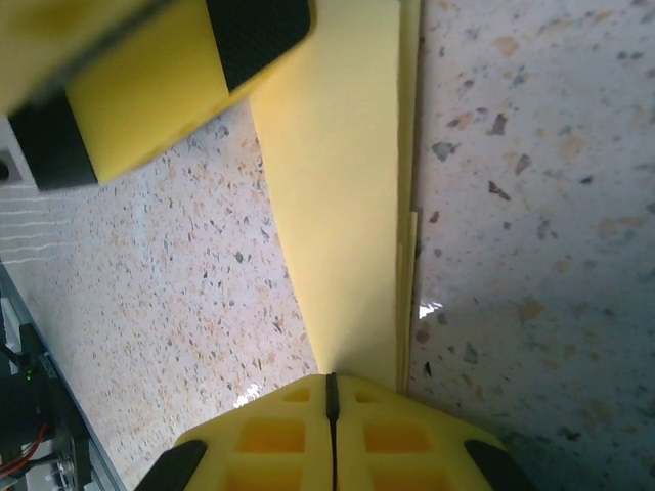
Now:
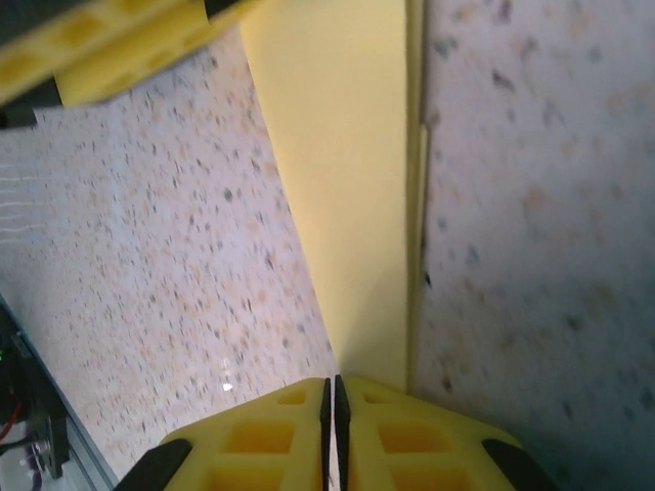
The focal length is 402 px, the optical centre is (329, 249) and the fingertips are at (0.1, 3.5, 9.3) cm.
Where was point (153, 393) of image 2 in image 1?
[169, 431]
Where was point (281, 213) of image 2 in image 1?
[289, 282]
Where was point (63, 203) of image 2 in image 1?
[88, 239]
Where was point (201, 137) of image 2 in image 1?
[213, 199]
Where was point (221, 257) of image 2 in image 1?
[233, 315]
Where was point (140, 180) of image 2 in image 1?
[158, 229]
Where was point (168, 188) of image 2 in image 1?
[183, 241]
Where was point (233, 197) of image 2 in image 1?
[244, 260]
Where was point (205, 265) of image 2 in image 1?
[218, 320]
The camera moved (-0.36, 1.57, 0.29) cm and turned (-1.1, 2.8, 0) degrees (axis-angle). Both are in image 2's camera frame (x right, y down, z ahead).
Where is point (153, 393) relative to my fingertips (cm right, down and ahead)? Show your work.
In image 1: (169, 431)
Lens distortion: small
Without the rotation = (169, 431) rotated by (1.1, -2.8, 0) degrees = (147, 425)
Shift in y = 425 - 393 = 32 px
Pixels from centre = 425 - 249 = 176 px
Depth = (focal length · move down - pixels from centre · move ahead) / shift = (402 · 1.57 - 176 · 0.29) / 32 = (631.14 - 51.04) / 32 = 580.1 / 32 = 18.1 cm
Right of the camera = (x - centre x) · depth / focal length = (153 - 329) · 18.1 / 402 = -7.9 cm
Down from the camera = (y - centre y) · depth / focal length = (393 - 249) · 18.1 / 402 = 6.5 cm
Offset = (right, down, depth) - fingertips = (-7.9, 6.5, 18.1) - (0.1, 3.5, 9.3) = (-8.0, 3.0, 8.8) cm
Is that point where the fingertips would close? no
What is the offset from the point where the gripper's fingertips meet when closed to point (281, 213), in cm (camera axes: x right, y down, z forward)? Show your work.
In image 1: (289, 282)
Lens distortion: small
Without the rotation = (289, 282) rotated by (1.1, -2.8, 0) degrees = (269, 274)
Shift in y = 274 - 213 = 61 px
Pixels from centre = 274 - 249 = 25 px
Depth = (focal length · move down - pixels from centre · move ahead) / shift = (402 · 1.57 - 25 · 0.29) / 61 = (631.14 - 7.25) / 61 = 623.89 / 61 = 10.2 cm
Right of the camera = (x - centre x) · depth / focal length = (281 - 329) · 10.2 / 402 = -1.2 cm
Down from the camera = (y - centre y) · depth / focal length = (213 - 249) · 10.2 / 402 = -0.9 cm
Offset = (right, down, depth) - fingertips = (-1.2, -0.9, 10.2) - (0.1, 3.5, 9.3) = (-1.3, -4.4, 0.9) cm
Is that point where the fingertips would close? no
